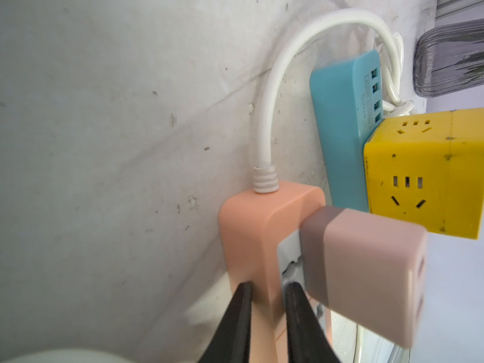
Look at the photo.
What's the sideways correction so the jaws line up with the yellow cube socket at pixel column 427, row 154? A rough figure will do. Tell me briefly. Roughly 93 mm right.
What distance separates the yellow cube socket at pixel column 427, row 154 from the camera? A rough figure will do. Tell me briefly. Somewhere near 120 mm.
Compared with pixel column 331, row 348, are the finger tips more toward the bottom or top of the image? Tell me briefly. The finger tips are closer to the top edge than pixel column 331, row 348.
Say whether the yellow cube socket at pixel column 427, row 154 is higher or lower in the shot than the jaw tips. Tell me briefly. In the shot, the yellow cube socket at pixel column 427, row 154 appears higher than the jaw tips.
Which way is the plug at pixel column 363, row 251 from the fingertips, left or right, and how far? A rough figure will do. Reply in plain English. Roughly 37 mm right for the plug at pixel column 363, row 251.
